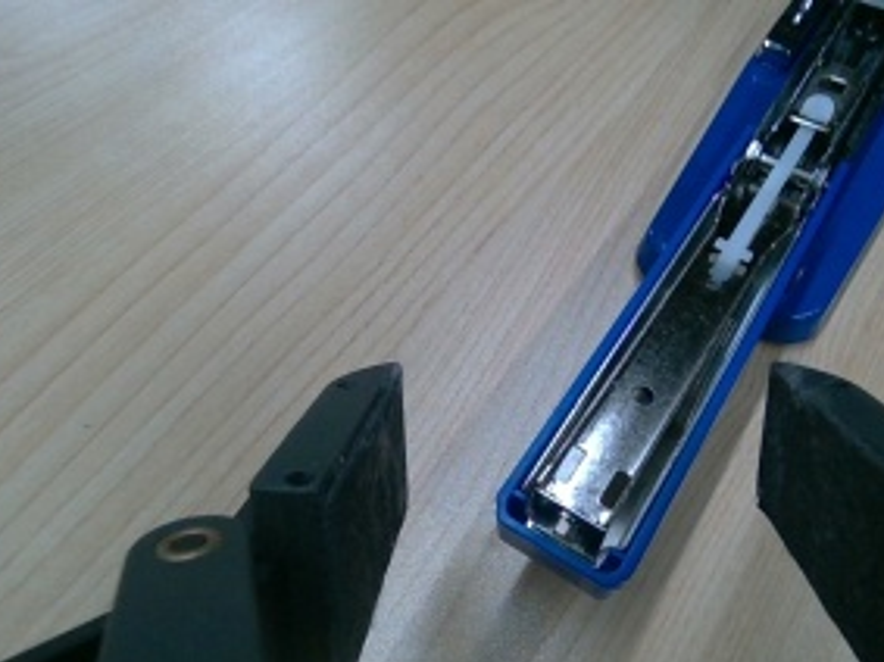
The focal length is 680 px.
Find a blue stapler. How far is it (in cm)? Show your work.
Location: (810, 145)
Edges: (649, 231), (816, 329)
Apparent span = √((816 - 649)² + (329 - 231)²) = 194 px
Actual span ≈ 4.7 cm
Depth = focal length × actual span / apparent span = 680 × 4.7 / 194 = 16.5 cm
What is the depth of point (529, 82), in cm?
21.7
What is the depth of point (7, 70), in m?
0.219
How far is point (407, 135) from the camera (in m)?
0.205
